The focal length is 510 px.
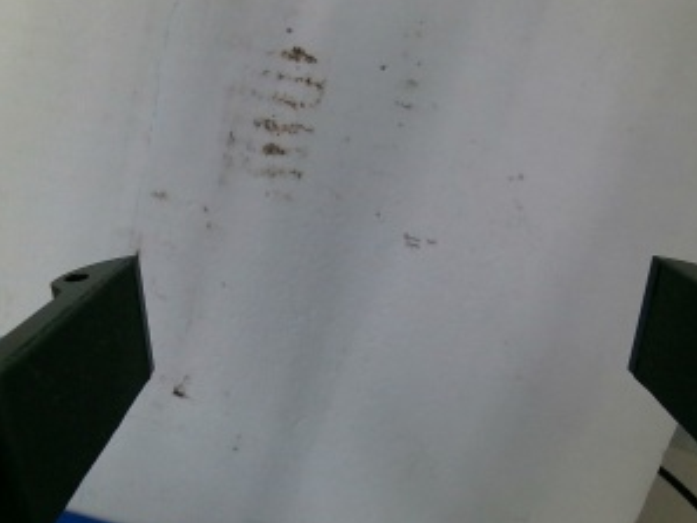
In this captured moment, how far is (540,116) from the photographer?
0.792 feet

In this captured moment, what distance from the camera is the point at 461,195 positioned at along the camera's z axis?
0.813 feet

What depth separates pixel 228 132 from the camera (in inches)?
9.58

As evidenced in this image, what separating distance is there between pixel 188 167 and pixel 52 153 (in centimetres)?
6.7

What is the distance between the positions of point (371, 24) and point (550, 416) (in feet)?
0.707

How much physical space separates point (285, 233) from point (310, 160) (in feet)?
0.123

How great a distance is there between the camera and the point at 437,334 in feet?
0.851

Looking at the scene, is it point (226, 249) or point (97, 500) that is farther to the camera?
point (97, 500)

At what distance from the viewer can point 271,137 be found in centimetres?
24.4

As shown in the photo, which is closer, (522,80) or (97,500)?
(522,80)

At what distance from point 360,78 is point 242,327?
0.443 ft

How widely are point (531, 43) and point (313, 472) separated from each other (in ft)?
0.792

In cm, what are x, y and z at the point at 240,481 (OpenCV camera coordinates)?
(-5.9, 12.0, 27.4)

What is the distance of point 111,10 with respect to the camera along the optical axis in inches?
9.26

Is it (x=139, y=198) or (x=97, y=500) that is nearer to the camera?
(x=139, y=198)

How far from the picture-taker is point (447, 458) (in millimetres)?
271

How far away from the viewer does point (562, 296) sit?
25.6 cm

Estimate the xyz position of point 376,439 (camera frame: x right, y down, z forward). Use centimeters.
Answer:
(1.5, 9.4, 27.0)

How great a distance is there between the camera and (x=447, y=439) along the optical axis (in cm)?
26.9

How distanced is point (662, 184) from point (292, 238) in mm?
182

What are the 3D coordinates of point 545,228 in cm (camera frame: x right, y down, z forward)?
(9.7, -1.6, 25.0)
